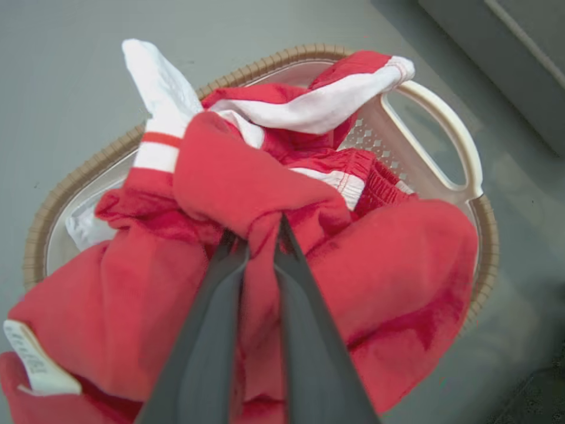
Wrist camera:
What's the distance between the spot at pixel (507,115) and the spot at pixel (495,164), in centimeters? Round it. It's about 8 cm.
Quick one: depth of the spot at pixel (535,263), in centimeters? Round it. 40 cm.
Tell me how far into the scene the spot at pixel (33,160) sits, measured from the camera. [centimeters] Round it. Estimated at 30 cm.
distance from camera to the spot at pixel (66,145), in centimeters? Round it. 31 cm or so.
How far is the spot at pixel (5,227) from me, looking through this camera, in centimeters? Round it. 29 cm, roughly.
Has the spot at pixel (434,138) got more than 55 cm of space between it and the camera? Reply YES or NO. NO.
